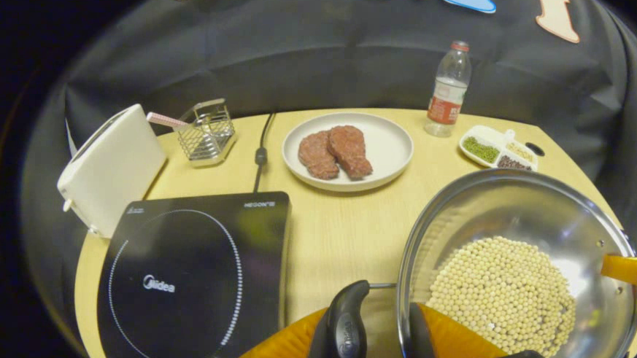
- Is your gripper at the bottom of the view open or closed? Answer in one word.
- Open
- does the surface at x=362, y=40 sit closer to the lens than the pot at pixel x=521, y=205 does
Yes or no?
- no
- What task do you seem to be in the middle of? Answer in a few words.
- Handling a pan of beans
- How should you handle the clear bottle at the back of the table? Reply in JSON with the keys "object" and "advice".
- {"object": "clear bottle", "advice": "Grip it gently around the body and keep it upright so it isn't crushed or tipped over."}
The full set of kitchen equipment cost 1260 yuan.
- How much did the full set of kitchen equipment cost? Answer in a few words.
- 1260 yuan
